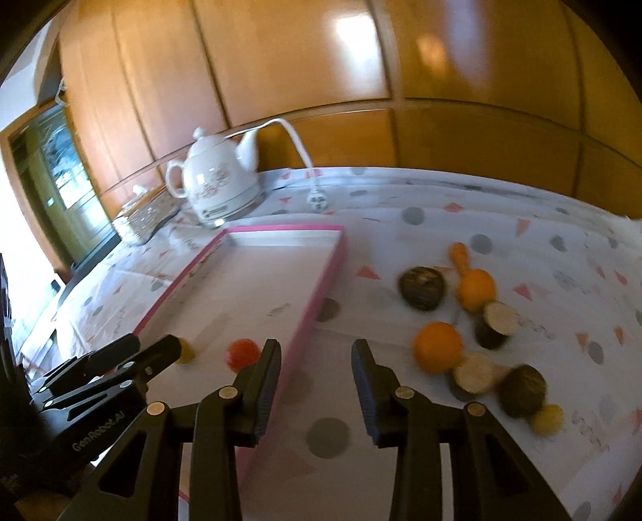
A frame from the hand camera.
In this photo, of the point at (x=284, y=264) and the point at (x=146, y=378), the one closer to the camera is the point at (x=146, y=378).
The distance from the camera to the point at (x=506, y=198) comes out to 31.0 centimeters.
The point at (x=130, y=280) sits 39.0 centimeters from the camera.
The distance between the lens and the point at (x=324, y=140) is 44.2 centimeters.
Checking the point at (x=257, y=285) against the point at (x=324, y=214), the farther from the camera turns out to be the point at (x=324, y=214).
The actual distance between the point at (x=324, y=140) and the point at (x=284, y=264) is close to 30.5 centimeters.
